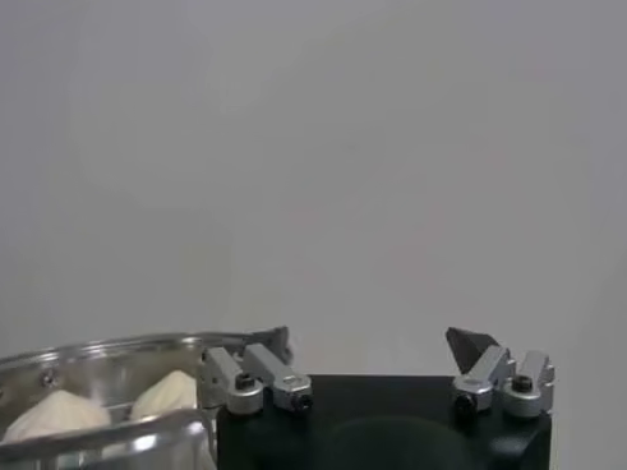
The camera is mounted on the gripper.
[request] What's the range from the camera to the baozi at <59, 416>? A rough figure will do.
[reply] ~35cm
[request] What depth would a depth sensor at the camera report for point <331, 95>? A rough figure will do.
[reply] ~60cm
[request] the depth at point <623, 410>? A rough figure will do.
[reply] ~45cm
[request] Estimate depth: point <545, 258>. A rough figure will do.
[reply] ~49cm
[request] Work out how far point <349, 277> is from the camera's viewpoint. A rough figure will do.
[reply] ~58cm
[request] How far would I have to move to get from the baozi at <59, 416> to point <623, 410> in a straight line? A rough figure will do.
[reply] ~57cm
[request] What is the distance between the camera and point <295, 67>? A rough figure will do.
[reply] ~62cm
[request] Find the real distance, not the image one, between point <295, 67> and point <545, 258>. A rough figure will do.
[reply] ~43cm
